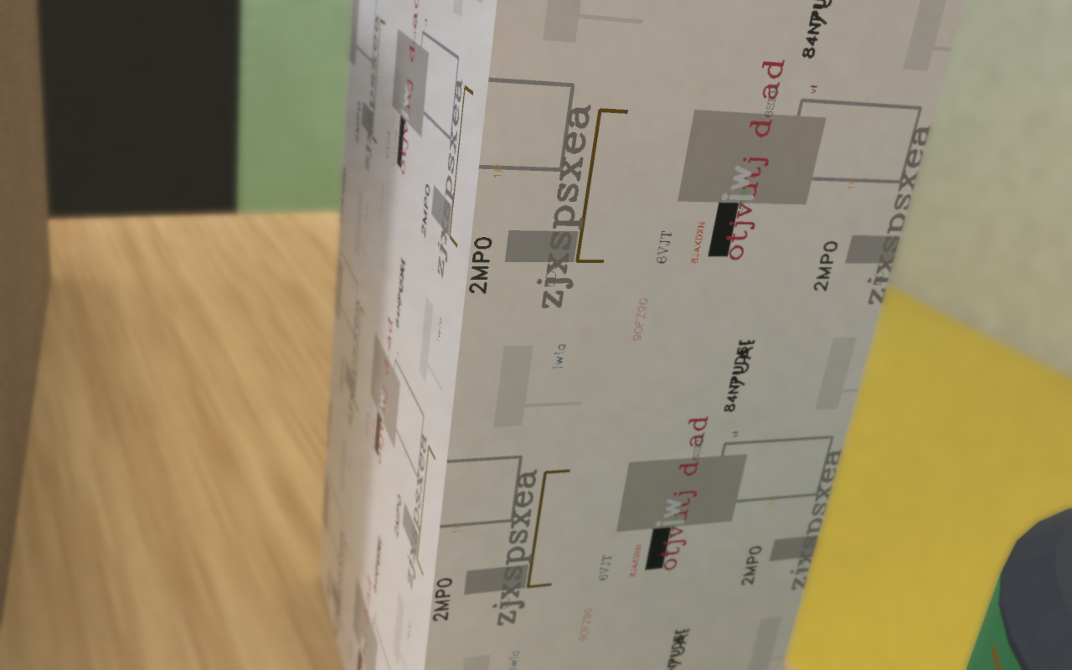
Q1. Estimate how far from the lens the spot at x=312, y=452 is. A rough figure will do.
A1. 13 inches.

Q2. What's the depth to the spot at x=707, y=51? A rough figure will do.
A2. It's about 6 inches away.

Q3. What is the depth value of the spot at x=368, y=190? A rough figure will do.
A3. The depth is 8 inches.

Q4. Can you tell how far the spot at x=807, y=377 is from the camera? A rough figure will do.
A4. The camera is 7 inches from the spot at x=807, y=377.

